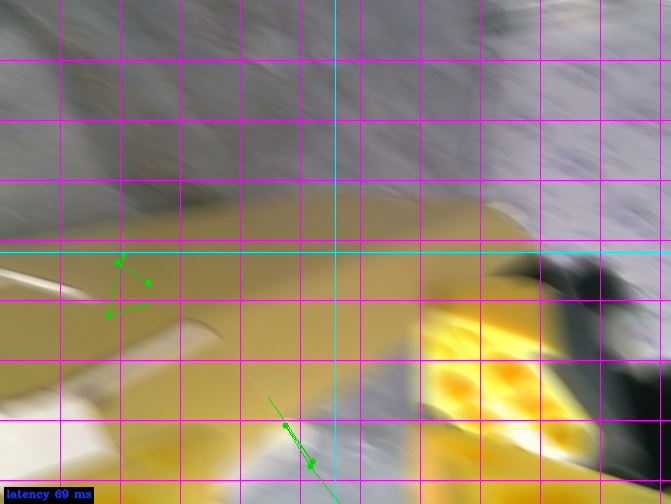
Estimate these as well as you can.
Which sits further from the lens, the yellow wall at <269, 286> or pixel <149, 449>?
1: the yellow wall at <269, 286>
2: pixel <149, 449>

1: the yellow wall at <269, 286>

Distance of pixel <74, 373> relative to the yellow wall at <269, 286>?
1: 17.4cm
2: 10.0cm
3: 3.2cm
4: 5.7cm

4: 5.7cm

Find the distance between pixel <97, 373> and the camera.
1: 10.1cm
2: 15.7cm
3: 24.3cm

1: 10.1cm

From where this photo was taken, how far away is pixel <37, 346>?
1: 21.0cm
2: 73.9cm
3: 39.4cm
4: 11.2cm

4: 11.2cm

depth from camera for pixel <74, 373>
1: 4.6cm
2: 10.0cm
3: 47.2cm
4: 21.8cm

2: 10.0cm

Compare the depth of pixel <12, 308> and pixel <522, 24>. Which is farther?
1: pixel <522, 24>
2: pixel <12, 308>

1: pixel <522, 24>

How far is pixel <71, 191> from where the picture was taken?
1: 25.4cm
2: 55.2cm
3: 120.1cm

1: 25.4cm

